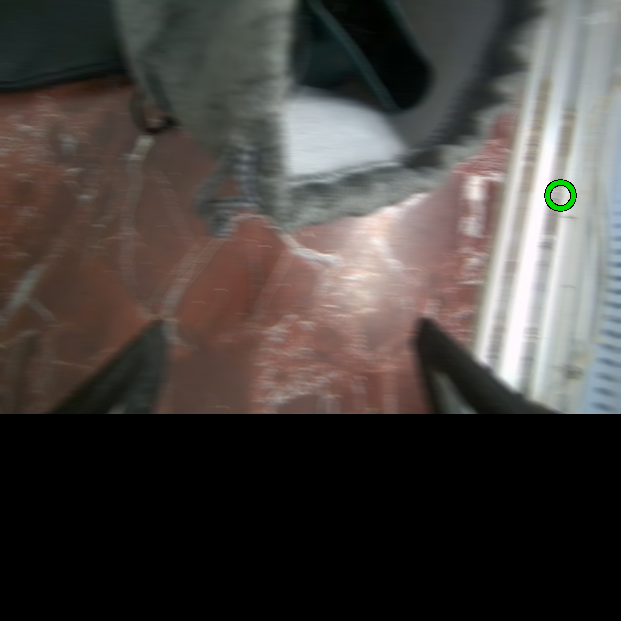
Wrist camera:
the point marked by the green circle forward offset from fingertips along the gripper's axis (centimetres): 14.3
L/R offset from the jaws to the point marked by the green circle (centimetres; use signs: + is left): -24.8
